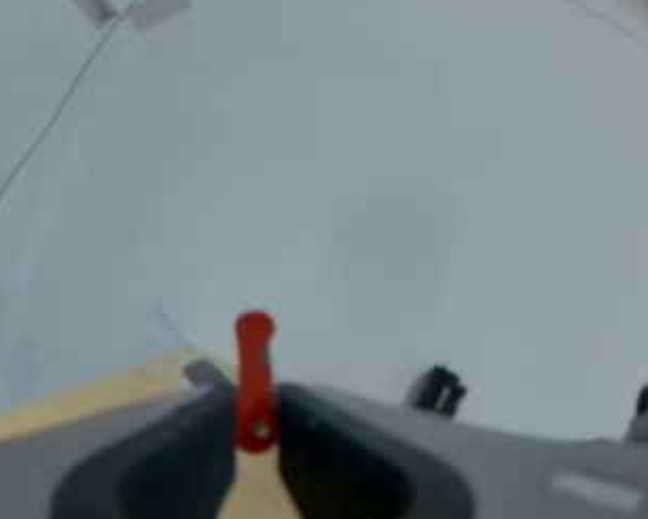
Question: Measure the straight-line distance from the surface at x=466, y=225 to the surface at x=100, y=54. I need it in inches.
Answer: I'd say 42.7 in.

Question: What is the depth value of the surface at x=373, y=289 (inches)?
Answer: Close to 26.9 in.

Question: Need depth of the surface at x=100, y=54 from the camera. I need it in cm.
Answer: 66.6 cm from the camera.

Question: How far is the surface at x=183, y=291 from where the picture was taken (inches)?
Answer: That's 26.5 in.

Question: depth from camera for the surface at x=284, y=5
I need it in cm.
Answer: 75.0 cm from the camera.

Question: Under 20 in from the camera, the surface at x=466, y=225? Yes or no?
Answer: No.

